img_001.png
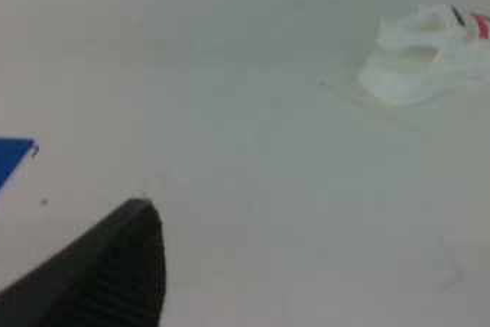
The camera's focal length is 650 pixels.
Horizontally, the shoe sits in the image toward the right.
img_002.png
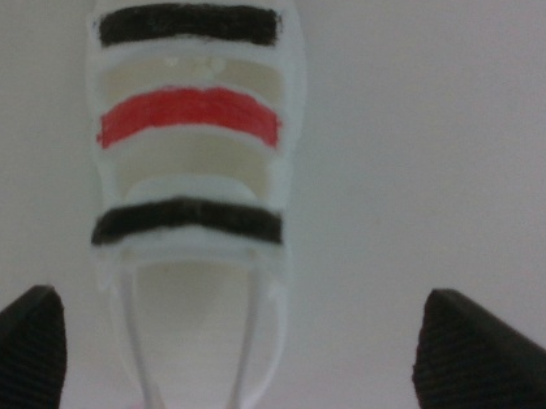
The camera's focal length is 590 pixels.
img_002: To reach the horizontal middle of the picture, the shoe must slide right.
